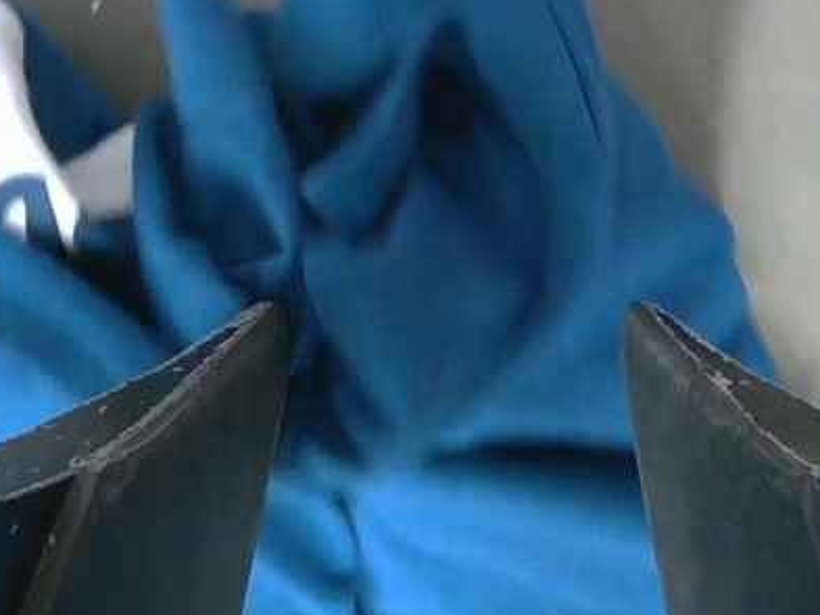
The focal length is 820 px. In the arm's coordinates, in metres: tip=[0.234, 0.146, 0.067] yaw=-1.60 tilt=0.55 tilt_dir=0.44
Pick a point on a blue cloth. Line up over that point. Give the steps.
Blue cloth: pixel (405, 155)
Spot straight below the gripper: (466, 286)
Offset right in the image ≈ -0.014 m
Offset up in the image ≈ 0.023 m
Image right, in the arm's axes = (cos(yaw), sin(yaw)) = (cos(-1.60), sin(-1.60)) = (-0.029, -1.000)
Image up, in the arm's axes = (-sin(yaw), cos(yaw)) = (1.000, -0.029)
Move = offset right × image right + offset up × image up = -0.014 × (-0.029, -1.000) + 0.023 × (1.000, -0.029) = (0.023, 0.013) m
Target = tip + move = (0.234, 0.146) + (0.023, 0.013) = (0.257, 0.159) m
Distance to move = √(0.023² + 0.013²) = 0.026 m
Lined up before the move (within 0.02 m)? 0.026 ≥ 0.02, so no
